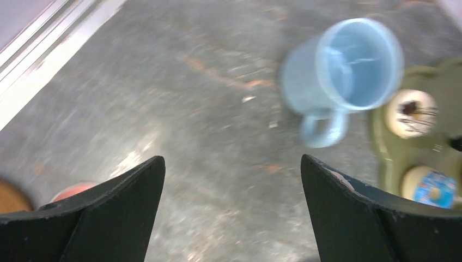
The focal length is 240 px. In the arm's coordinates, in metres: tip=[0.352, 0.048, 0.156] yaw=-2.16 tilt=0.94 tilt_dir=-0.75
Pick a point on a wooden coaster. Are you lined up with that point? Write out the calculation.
Wooden coaster: at (14, 203)
Where the gripper would land if it went straight down: (207, 151)
Offset right in the picture ≈ -0.200 m
Offset up in the picture ≈ -0.050 m
Picture right, in the arm's axes = (cos(yaw), sin(yaw)) = (cos(-2.16), sin(-2.16)) = (-0.556, -0.831)
Picture up, in the arm's axes = (-sin(yaw), cos(yaw)) = (0.831, -0.556)
Move = offset right × picture right + offset up × picture up = -0.200 × (-0.556, -0.831) + (-0.050) × (0.831, -0.556) = (0.070, 0.194) m
Target = tip + move = (0.352, 0.048) + (0.070, 0.194) = (0.422, 0.242) m
Length of the move = √(0.070² + 0.194²) = 0.206 m
Lined up (within 0.02 m)? 0.206 ≥ 0.02, so no
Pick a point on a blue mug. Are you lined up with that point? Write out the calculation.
Blue mug: at (342, 69)
Where the gripper would land if it went straight down: (207, 151)
Offset right in the picture ≈ 0.178 m
Offset up in the picture ≈ 0.106 m
Picture right, in the arm's axes = (cos(yaw), sin(yaw)) = (cos(-2.16), sin(-2.16)) = (-0.556, -0.831)
Picture up, in the arm's axes = (-sin(yaw), cos(yaw)) = (0.831, -0.556)
Move = offset right × picture right + offset up × picture up = 0.178 × (-0.556, -0.831) + 0.106 × (0.831, -0.556) = (-0.011, -0.207) m
Target = tip + move = (0.352, 0.048) + (-0.011, -0.207) = (0.341, -0.159) m
Length of the move = √((-0.011)² + (-0.207)²) = 0.207 m
Lined up (within 0.02 m)? 0.207 ≥ 0.02, so no
